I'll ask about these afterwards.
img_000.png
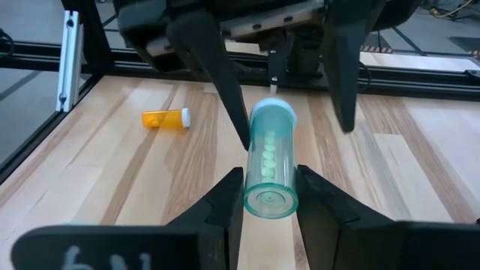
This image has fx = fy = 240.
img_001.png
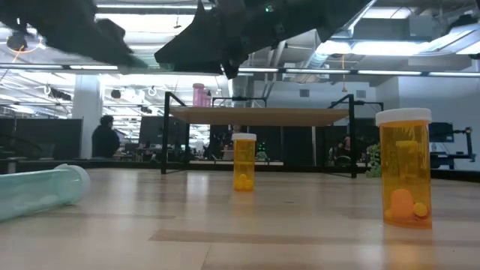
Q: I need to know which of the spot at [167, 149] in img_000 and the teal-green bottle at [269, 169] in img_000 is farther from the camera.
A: The spot at [167, 149] in img_000
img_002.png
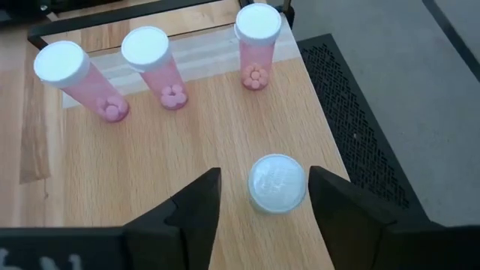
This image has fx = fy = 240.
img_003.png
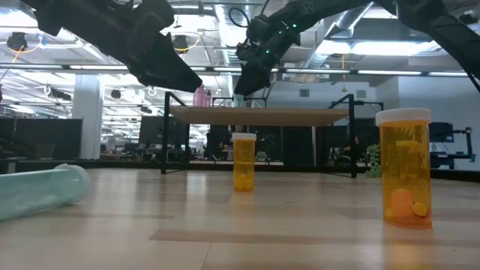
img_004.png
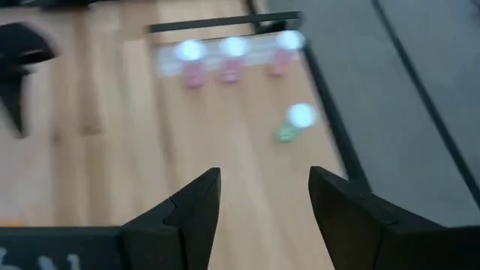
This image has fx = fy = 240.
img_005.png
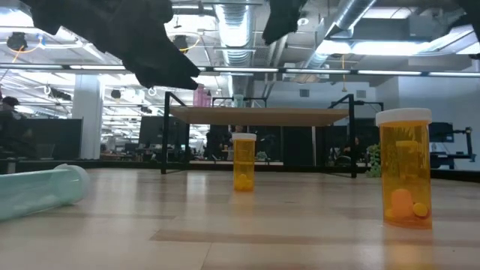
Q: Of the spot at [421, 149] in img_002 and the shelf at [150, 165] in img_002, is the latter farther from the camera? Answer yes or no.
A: No
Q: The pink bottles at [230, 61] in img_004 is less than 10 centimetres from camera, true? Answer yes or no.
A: No
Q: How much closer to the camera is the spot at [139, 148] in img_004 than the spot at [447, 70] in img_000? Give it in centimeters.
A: 9.1 centimetres
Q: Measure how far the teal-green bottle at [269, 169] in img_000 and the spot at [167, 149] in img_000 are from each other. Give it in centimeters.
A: 24.4 centimetres
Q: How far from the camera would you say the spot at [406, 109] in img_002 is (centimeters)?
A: 125.3 centimetres
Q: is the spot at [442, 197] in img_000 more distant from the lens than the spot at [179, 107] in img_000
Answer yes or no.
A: No
